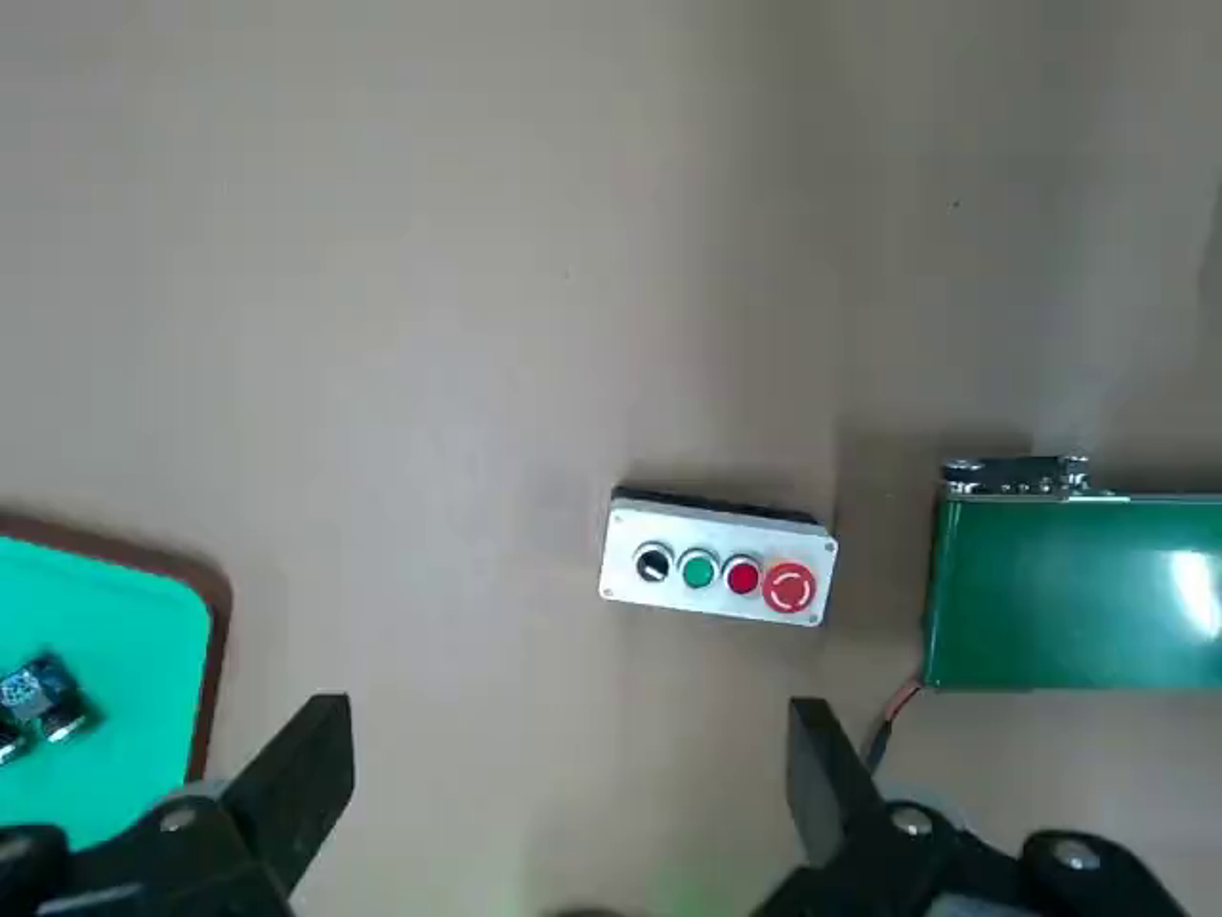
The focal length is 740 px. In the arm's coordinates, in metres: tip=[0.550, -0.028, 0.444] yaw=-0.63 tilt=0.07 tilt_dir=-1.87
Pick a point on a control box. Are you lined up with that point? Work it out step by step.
Control box: pixel (718, 570)
Going straight down, the gripper lands at: (600, 426)
Error right in the image ~ 0.087 m
Error up in the image ~ -0.100 m
Image right, in the arm's axes = (cos(yaw), sin(yaw)) = (cos(-0.63), sin(-0.63)) = (0.808, -0.589)
Image up, in the arm's axes = (-sin(yaw), cos(yaw)) = (0.589, 0.808)
Move = error right * image right + error up * image up = 0.087 * (0.808, -0.589) + (-0.100) * (0.589, 0.808) = (0.011, -0.132) m
Target = tip + move = (0.550, -0.028) + (0.011, -0.132) = (0.561, -0.160) m
Length of the move = sqrt(0.011**2 + (-0.132)**2) = 0.132 m
Lined up (within 0.02 m)? 0.132 >= 0.02, so no
